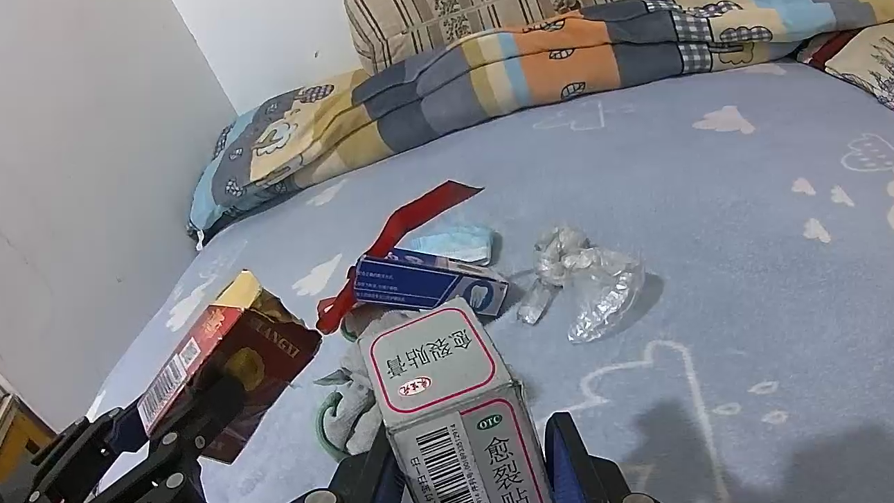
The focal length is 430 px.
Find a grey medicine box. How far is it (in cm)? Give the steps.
Pixel: (459, 427)
Edge pixels: (398, 462), (528, 411)
Span in pixels = sqrt((528 - 398)^2 + (462 - 411)^2) = 140 px
True span ≈ 3.3 cm
Depth = focal length * true span / span in pixels = 430 * 3.3 / 140 = 10.1 cm
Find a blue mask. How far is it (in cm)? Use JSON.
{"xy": [459, 240], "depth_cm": 41.9}
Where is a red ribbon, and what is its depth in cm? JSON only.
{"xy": [392, 228], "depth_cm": 28.3}
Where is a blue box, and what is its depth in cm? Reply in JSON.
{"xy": [431, 285], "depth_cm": 30.2}
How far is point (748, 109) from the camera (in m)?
0.47
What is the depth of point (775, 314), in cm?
24.5
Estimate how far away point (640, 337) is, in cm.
28.1
